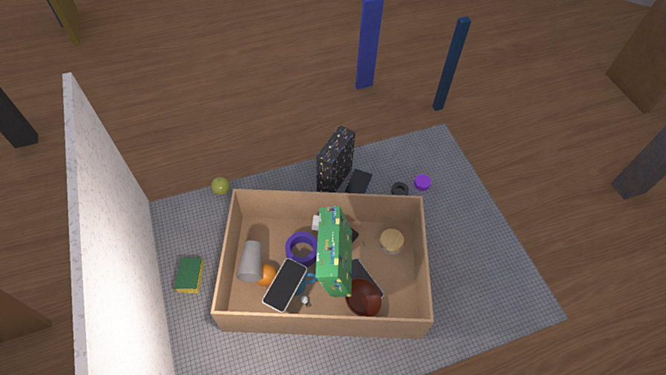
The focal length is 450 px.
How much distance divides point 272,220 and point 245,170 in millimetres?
1067

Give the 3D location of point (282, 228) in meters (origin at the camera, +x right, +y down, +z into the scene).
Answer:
(-0.172, 0.141, 1.554)

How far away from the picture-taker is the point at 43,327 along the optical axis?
2.053 metres

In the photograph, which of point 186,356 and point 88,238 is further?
point 186,356

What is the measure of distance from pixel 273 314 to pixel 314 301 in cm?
21.9

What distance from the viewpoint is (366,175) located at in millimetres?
1678

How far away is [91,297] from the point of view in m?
0.841

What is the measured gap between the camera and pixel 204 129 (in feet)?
8.972

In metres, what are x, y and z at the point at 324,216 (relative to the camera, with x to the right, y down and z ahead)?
(-0.024, 0.080, 1.268)

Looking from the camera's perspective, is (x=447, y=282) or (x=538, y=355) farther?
(x=538, y=355)

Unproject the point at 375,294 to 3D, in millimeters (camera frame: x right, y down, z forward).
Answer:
(133, 331, 1413)

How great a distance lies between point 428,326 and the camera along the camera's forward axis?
49.39 inches

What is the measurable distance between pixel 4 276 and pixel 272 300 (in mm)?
1679

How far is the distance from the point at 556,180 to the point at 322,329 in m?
1.881

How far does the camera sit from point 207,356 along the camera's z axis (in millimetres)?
1324

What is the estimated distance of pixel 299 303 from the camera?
1413 millimetres

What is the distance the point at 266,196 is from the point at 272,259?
0.209 m

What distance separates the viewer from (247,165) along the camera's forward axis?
2598mm

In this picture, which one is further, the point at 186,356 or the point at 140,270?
the point at 186,356

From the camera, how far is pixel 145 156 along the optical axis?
2.616 m

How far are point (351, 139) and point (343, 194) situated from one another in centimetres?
20.4

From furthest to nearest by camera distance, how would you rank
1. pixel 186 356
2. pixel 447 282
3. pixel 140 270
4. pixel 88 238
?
pixel 447 282 → pixel 186 356 → pixel 140 270 → pixel 88 238

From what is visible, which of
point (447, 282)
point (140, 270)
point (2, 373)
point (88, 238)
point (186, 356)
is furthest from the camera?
point (2, 373)
